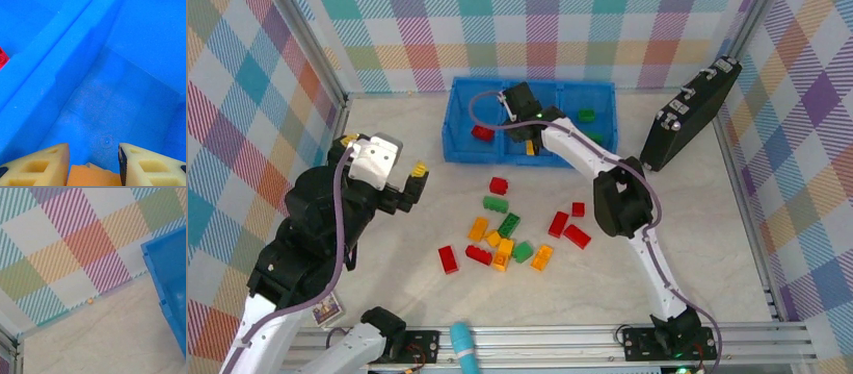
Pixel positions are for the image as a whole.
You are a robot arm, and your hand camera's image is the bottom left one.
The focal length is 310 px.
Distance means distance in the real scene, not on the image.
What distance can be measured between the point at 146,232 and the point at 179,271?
0.390ft

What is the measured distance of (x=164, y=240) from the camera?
60.8 cm

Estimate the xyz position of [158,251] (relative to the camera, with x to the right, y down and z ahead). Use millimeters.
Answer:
(133, -60, 621)

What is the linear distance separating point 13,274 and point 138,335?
0.303m

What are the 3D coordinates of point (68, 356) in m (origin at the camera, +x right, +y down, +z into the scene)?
(-0.047, 0.153, 0.669)

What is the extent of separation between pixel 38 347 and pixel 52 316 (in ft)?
0.305

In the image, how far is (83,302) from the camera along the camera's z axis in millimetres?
785

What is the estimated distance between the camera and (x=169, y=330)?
587 mm

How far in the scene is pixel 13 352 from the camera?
0.799 m

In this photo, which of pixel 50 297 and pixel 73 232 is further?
pixel 50 297

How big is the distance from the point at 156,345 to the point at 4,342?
38.7 centimetres

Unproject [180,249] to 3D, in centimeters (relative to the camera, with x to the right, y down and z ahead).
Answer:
(18.0, -6.4, 62.1)

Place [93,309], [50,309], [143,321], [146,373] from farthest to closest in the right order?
[50,309], [93,309], [143,321], [146,373]

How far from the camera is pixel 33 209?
630 millimetres

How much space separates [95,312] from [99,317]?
0.020 m

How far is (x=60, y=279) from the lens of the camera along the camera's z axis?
739 mm

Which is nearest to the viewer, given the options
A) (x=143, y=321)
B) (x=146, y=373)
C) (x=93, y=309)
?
(x=146, y=373)

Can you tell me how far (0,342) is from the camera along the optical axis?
0.791 meters

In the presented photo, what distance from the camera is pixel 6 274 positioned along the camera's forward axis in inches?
28.01

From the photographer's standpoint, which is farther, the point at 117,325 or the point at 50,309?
the point at 50,309

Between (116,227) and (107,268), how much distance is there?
10.8 cm

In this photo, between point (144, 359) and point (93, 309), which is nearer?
point (144, 359)

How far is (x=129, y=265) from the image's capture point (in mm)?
742
